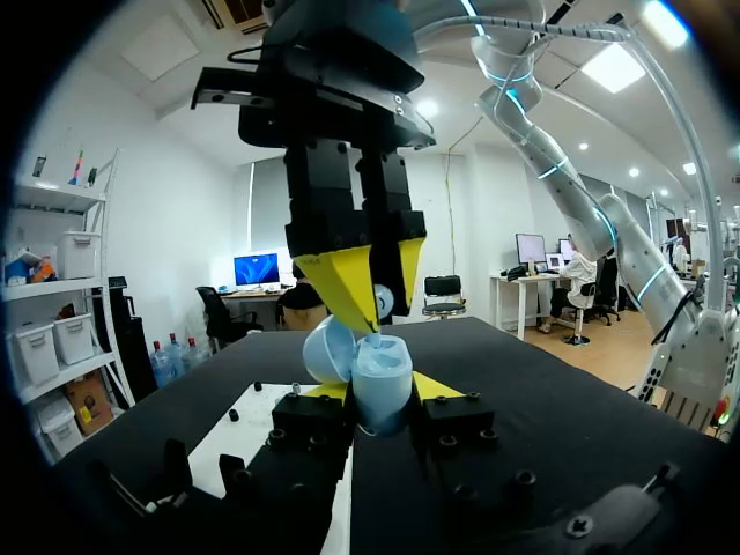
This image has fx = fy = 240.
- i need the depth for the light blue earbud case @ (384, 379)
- Roughly 0.09 meters.
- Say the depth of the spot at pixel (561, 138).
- Roughly 2.01 meters.
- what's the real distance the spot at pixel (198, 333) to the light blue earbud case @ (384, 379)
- Roughly 2.82 meters.
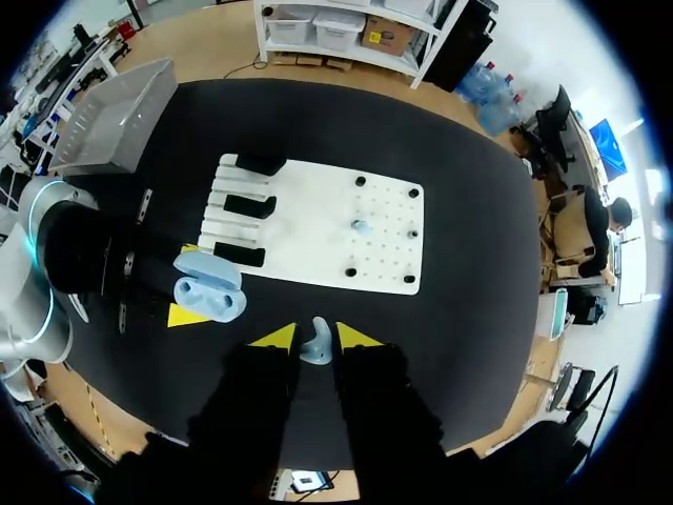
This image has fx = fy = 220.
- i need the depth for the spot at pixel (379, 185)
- Roughly 0.29 meters.
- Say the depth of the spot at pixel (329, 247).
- Roughly 0.27 meters.
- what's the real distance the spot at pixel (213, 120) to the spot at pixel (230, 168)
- Roughly 0.12 meters.
